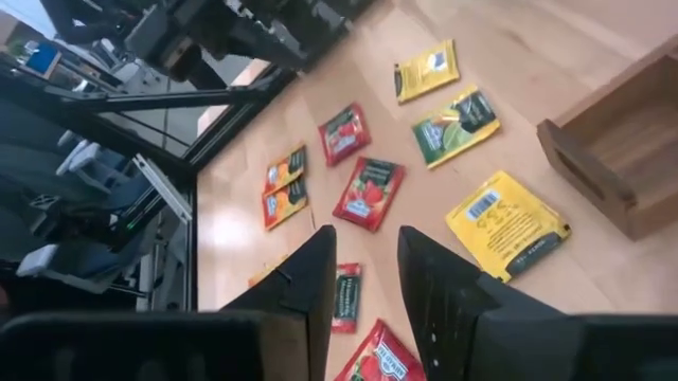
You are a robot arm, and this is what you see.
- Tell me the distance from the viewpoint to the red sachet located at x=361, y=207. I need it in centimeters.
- Roughly 36.6 centimeters.
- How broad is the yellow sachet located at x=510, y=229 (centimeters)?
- I'd estimate 6.3 centimeters.
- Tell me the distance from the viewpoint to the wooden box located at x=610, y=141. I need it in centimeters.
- 24.0 centimeters or so.
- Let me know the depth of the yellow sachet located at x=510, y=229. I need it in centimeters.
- Close to 26.0 centimeters.
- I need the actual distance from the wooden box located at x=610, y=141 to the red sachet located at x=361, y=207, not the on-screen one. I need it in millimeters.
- approx 216 millimeters
